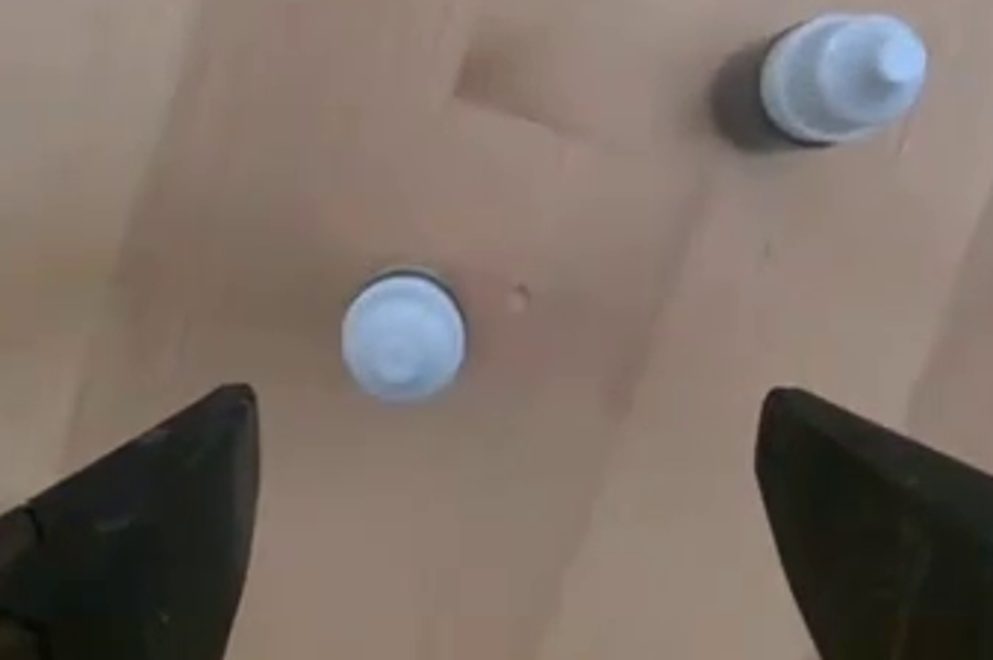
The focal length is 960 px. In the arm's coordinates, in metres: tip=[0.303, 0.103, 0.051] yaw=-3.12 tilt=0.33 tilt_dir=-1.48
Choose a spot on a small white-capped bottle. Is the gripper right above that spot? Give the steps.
Small white-capped bottle: at (405, 334)
Spot straight below the gripper: (480, 390)
Error right in the picture ≈ -0.012 m
Error up in the picture ≈ 0.012 m
Picture right, in the arm's axes = (cos(yaw), sin(yaw)) = (cos(-3.12), sin(-3.12)) = (-1.000, -0.022)
Picture up, in the arm's axes = (-sin(yaw), cos(yaw)) = (0.022, -1.000)
Move = error right * picture right + error up * picture up = -0.012 * (-1.000, -0.022) + 0.012 * (0.022, -1.000) = (0.012, -0.012) m
Target = tip + move = (0.303, 0.103) + (0.012, -0.012) = (0.315, 0.091) m
Distance to move = sqrt(0.012^2 + (-0.012)^2) = 0.017 m
Lined up (within 0.02 m)? 0.017 < 0.02, so yes
